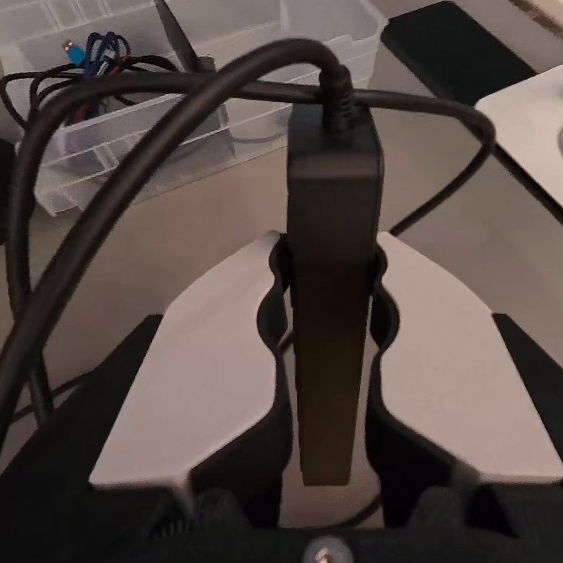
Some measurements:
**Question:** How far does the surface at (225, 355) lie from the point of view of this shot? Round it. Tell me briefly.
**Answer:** The surface at (225, 355) sits 9 cm from the camera.

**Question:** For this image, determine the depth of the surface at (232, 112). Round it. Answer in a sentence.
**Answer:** The surface at (232, 112) lies at roughly 34 cm from the camera.

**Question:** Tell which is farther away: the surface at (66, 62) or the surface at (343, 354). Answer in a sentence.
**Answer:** Between the surface at (343, 354) and the surface at (66, 62), the one that lies farther from the camera is the surface at (66, 62).

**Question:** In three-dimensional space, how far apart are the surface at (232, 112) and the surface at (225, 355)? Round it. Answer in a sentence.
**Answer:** The surface at (232, 112) and the surface at (225, 355) are 30 cm apart.

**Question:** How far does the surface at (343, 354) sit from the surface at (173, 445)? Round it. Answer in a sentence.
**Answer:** The distance separating the surface at (173, 445) and the surface at (343, 354) is roughly 7 cm.

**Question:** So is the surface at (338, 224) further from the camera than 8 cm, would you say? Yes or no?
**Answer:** yes

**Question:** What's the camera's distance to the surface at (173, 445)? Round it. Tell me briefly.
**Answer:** The depth of the surface at (173, 445) is 7 cm.

